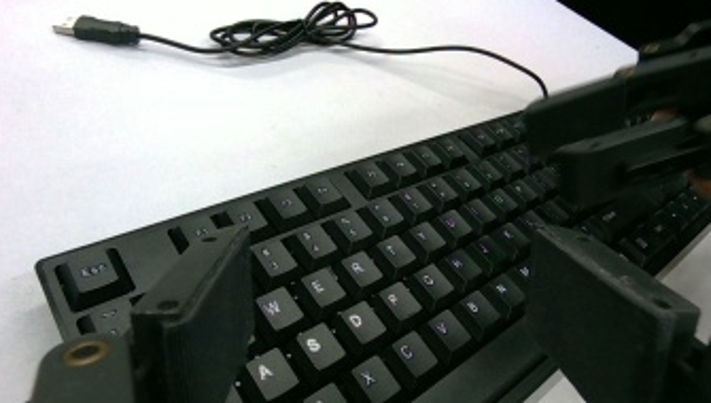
depth at the spot at pixel (276, 395):
140 mm
the spot at pixel (130, 147) distance from lens:
215 mm
the spot at pixel (185, 355) compared to the spot at pixel (434, 259), nearer:
the spot at pixel (185, 355)
the spot at pixel (107, 174) z distance from camera:
199 mm
the spot at pixel (571, 334)/the spot at pixel (276, 325) closer to camera:
the spot at pixel (571, 334)
line length the spot at pixel (185, 355) to the spot at pixel (130, 147):
176 mm
straight-line distance the spot at pixel (276, 395) to the spot at pixel (571, 334):
92 mm
